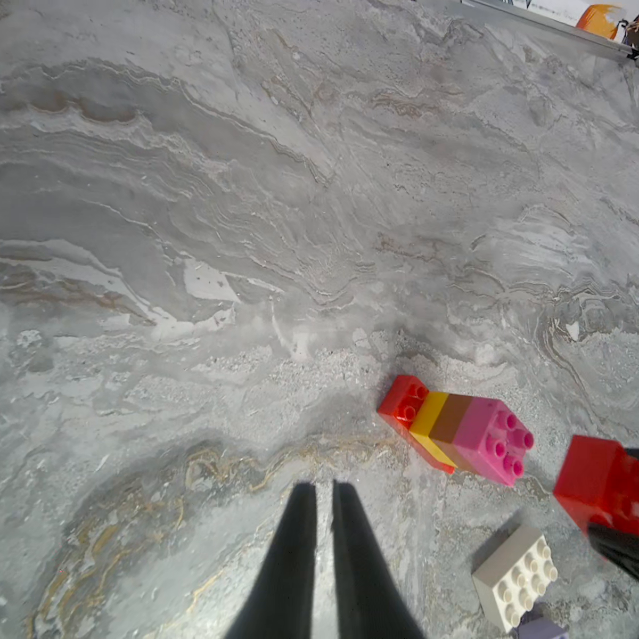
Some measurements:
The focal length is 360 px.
(1) Straight-line distance, gripper fingertips to the yellow brick located at [435, 400]? Roughly is fine.
Solution: around 159 mm
(2) Which side would I find the pink brick located at [492, 442] on relative to my fingers, left or right?
Solution: right
(3) How much farther forward along the approach axis is the pink brick located at [492, 442] than the fingertips? Roughly is fine.
Solution: around 79 mm
